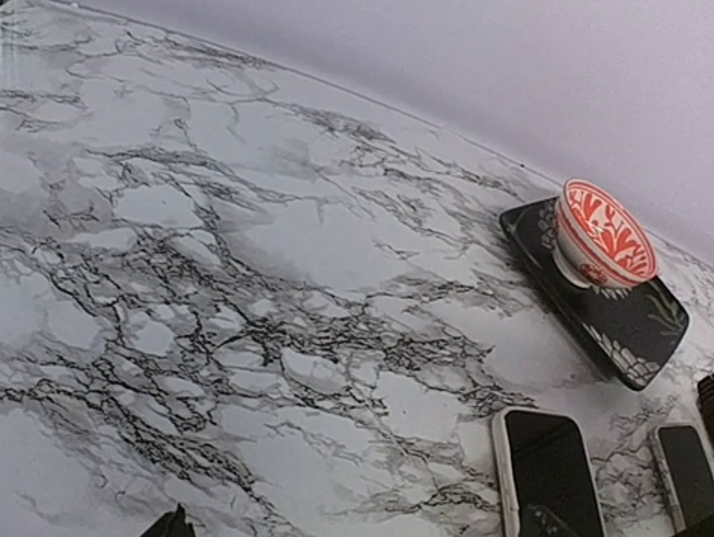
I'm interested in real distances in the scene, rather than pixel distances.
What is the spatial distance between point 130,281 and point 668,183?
65.3cm

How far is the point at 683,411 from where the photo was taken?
1.312 ft

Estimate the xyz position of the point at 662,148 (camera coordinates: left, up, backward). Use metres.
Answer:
(-0.391, 0.154, -0.561)

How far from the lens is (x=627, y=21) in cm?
45.4

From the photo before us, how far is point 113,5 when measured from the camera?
461mm

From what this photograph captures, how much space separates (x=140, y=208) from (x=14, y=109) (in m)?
0.15

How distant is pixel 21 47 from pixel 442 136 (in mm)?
427

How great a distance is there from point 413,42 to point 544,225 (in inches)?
9.13

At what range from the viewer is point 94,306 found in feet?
0.82

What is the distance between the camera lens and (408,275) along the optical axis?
364 millimetres

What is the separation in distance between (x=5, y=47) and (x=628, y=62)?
63.5cm

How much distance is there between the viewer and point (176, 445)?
0.730 ft

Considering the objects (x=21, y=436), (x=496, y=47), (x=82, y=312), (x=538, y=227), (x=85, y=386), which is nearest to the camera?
(x=21, y=436)

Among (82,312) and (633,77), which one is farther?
(633,77)

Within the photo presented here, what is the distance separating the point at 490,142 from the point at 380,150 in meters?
0.19

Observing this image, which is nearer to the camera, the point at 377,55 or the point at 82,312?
the point at 82,312

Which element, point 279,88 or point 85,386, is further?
point 279,88

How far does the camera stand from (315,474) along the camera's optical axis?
0.793 feet

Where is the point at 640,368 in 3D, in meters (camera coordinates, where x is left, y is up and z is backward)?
(-0.241, -0.084, -0.381)

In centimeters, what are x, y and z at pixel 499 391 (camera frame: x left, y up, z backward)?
(-9.6, -8.2, -32.7)

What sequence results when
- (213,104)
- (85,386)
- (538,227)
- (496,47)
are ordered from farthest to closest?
(496,47) → (538,227) → (213,104) → (85,386)

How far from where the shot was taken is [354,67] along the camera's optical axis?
0.52 meters

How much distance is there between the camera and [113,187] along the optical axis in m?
0.31
